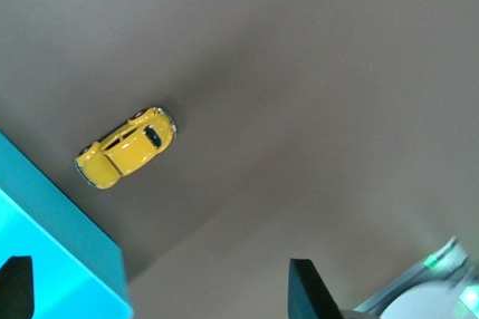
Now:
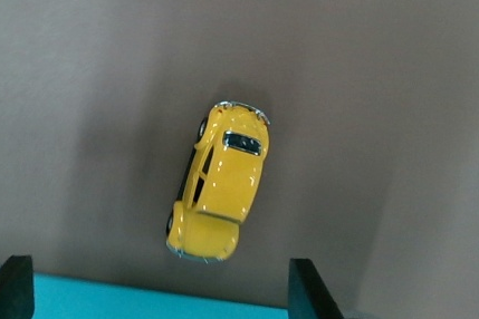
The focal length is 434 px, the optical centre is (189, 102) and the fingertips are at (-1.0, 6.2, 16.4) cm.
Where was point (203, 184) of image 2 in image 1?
[117, 143]
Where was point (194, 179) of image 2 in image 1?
[115, 137]
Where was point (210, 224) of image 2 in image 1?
[106, 166]
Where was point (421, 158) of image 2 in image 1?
[242, 210]
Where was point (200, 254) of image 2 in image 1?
[88, 177]
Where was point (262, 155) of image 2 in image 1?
[159, 150]
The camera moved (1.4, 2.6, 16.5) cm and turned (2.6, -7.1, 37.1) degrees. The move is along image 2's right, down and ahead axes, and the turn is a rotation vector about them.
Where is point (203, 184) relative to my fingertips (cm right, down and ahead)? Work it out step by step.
Match in image 1: (117, 143)
Lens distortion: small, but there's too little parallax to triangulate reliably
Depth: about 26.6 cm
Right of the camera = (x - centre x) * depth / focal length = (203 - 189) * 26.6 / 434 = 0.9 cm
Down from the camera = (y - centre y) * depth / focal length = (184 - 102) * 26.6 / 434 = 5.0 cm
Offset = (right, down, depth) - fingertips = (0.9, 5.0, 26.6) - (-1.0, 6.2, 16.4) = (1.9, -1.2, 10.2) cm
Between the fingers? no
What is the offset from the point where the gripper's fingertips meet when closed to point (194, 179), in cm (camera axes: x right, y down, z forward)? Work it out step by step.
Match in image 1: (115, 137)
Lens distortion: small, but there's too little parallax to triangulate reliably
Depth: about 27.2 cm
Right of the camera = (x - centre x) * depth / focal length = (194 - 189) * 27.2 / 434 = 0.3 cm
Down from the camera = (y - centre y) * depth / focal length = (179 - 102) * 27.2 / 434 = 4.8 cm
Offset = (right, down, depth) - fingertips = (0.3, 4.8, 27.2) - (-1.0, 6.2, 16.4) = (1.3, -1.4, 10.8) cm
Between the fingers? no
